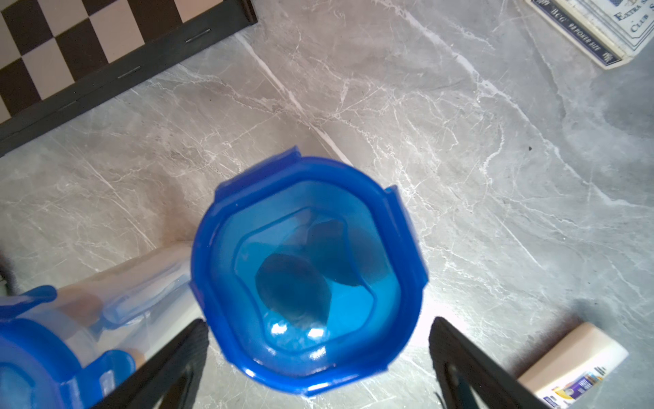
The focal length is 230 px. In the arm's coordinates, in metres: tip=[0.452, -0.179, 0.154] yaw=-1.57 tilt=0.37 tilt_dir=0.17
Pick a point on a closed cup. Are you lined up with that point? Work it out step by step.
Closed cup: at (308, 276)
Where the gripper would land: (319, 330)
Offset right in the image ≈ -0.004 m
Offset up in the image ≈ 0.025 m
Image right, in the arm's axes = (cos(yaw), sin(yaw)) = (cos(-1.57), sin(-1.57)) = (0.001, -1.000)
Image up, in the arm's axes = (-sin(yaw), cos(yaw)) = (1.000, 0.001)
Move = offset right * image right + offset up * image up = -0.004 * (0.001, -1.000) + 0.025 * (1.000, 0.001) = (0.025, 0.004) m
New position = tip + move = (0.452, -0.179) + (0.025, 0.004) = (0.477, -0.175) m
Length of the move = sqrt(0.025^2 + 0.004^2) = 0.025 m
Lined up (within 0.02 m)? 0.025 >= 0.02, so no
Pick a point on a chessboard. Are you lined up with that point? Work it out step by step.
Chessboard: at (71, 53)
Where the gripper would land: (319, 330)
Offset right in the image ≈ -0.213 m
Offset up in the image ≈ 0.154 m
Image right, in the arm's axes = (cos(yaw), sin(yaw)) = (cos(-1.57), sin(-1.57)) = (0.001, -1.000)
Image up, in the arm's axes = (-sin(yaw), cos(yaw)) = (1.000, 0.001)
Move = offset right * image right + offset up * image up = -0.213 * (0.001, -1.000) + 0.154 * (1.000, 0.001) = (0.154, 0.213) m
New position = tip + move = (0.452, -0.179) + (0.154, 0.213) = (0.606, 0.034) m
Length of the move = sqrt(0.154^2 + 0.213^2) = 0.263 m
Lined up (within 0.02 m)? 0.263 >= 0.02, so no
